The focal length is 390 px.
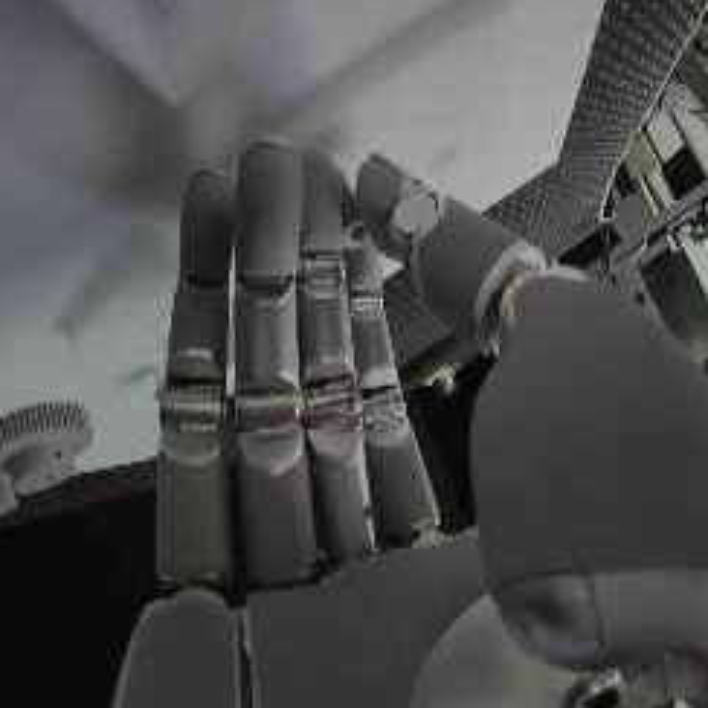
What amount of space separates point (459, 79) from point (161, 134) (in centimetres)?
9.9

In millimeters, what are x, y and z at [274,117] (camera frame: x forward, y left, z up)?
(104, 25, 53)

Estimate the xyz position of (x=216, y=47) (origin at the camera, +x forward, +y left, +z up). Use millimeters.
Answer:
(77, 34, 54)

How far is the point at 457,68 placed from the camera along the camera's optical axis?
0.380ft

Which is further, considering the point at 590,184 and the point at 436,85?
the point at 590,184

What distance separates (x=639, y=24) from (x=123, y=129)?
21.9 centimetres

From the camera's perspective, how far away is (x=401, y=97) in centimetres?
11.8

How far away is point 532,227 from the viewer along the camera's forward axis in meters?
0.352

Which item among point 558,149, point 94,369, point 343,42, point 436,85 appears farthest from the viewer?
point 558,149

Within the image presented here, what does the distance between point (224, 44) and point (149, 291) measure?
3.52 inches

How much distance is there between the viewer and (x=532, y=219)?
32.5 cm

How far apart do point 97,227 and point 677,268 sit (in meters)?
1.531

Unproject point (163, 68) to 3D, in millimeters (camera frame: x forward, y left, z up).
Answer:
(76, 46, 50)

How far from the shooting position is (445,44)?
10.5 cm

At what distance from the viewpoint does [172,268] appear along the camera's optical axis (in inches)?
5.57

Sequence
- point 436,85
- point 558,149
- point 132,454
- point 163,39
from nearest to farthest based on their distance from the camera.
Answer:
point 163,39
point 436,85
point 558,149
point 132,454

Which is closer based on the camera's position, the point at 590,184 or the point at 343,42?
the point at 343,42

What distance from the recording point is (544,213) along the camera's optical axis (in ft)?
1.074

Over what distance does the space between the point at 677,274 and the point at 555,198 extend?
1.186 metres

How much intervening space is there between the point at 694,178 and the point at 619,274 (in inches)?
17.47

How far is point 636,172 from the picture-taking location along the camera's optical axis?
106.3 cm

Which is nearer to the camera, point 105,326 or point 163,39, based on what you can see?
point 163,39

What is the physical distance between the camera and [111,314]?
0.142 m
